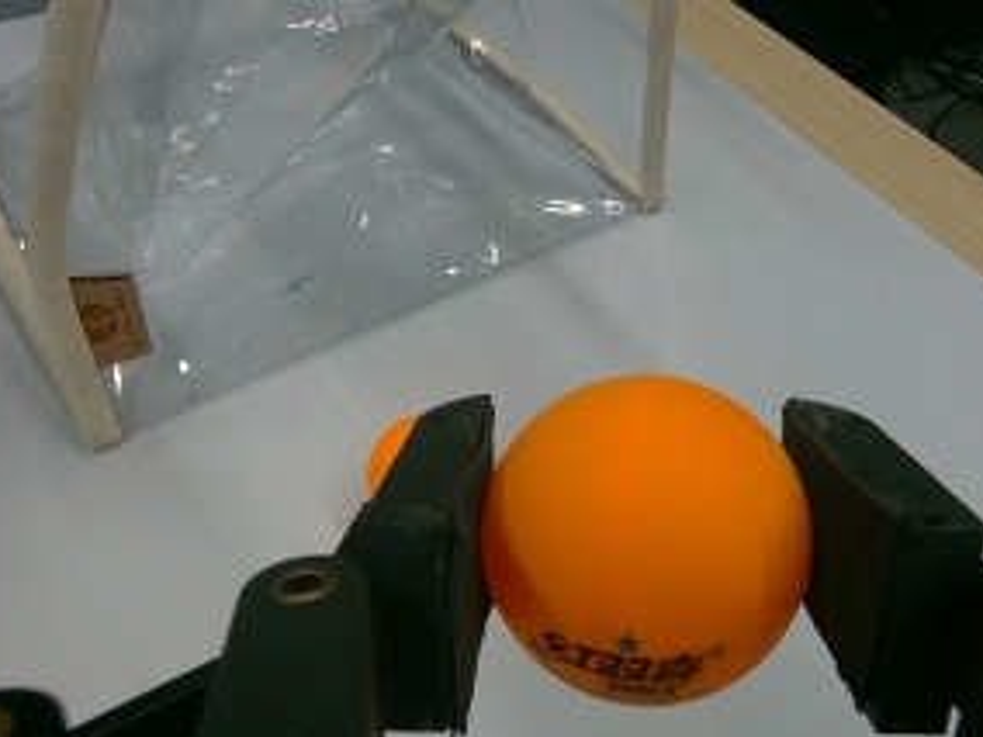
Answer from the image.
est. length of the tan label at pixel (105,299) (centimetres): 2.9
